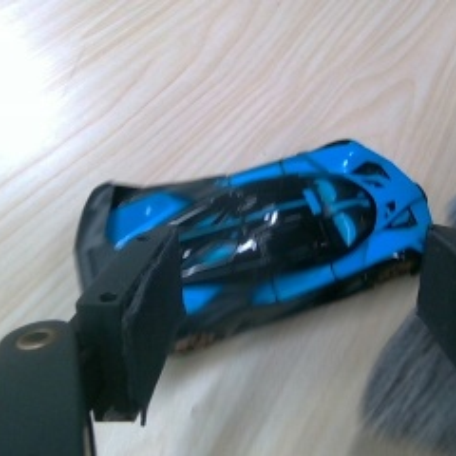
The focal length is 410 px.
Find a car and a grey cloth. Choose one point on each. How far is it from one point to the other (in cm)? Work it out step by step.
Car: at (303, 228), depth ≈ 16.7 cm
Grey cloth: at (420, 407), depth ≈ 15.9 cm
Gap in the image plane ≈ 8.3 cm
Depth gap = 16.7 - 15.9 = 0.8 cm
Total distance = √(gap in the image plane² + depth gap²) = √(8.3² + 0.8²) = 8.3 cm
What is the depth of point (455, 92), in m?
0.26
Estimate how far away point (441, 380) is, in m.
0.16
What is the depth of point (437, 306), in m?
0.09
